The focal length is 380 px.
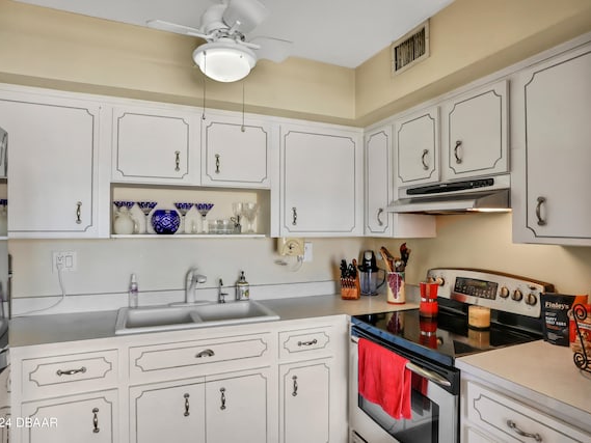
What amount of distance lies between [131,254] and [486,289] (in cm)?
208

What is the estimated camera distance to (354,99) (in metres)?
2.57

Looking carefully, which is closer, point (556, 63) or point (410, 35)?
point (556, 63)

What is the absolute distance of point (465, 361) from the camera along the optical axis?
146 centimetres

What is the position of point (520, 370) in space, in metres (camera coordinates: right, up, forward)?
(0.81, -0.54, 1.35)

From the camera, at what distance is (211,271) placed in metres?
2.57

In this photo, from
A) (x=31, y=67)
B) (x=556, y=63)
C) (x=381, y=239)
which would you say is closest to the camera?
(x=556, y=63)

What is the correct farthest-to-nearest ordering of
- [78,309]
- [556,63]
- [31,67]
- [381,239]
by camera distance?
1. [381,239]
2. [78,309]
3. [31,67]
4. [556,63]

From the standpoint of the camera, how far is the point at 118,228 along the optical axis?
2.23 metres

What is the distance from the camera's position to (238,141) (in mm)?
2396

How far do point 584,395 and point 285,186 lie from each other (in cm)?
183

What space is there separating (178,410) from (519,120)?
2.07 metres

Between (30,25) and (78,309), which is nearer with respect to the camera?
(30,25)

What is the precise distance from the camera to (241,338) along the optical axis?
2.02m

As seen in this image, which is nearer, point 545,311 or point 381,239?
point 545,311

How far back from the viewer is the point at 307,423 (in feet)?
7.03

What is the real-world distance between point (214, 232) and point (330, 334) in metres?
0.96

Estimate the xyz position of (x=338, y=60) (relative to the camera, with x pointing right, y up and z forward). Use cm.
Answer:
(28, 104, 246)

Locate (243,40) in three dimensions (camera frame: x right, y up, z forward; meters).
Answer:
(-0.21, 0.72, 1.54)

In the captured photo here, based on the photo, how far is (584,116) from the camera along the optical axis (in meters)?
1.37

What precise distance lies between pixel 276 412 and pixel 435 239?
142cm

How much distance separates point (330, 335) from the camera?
221 cm

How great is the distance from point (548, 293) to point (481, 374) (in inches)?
23.1
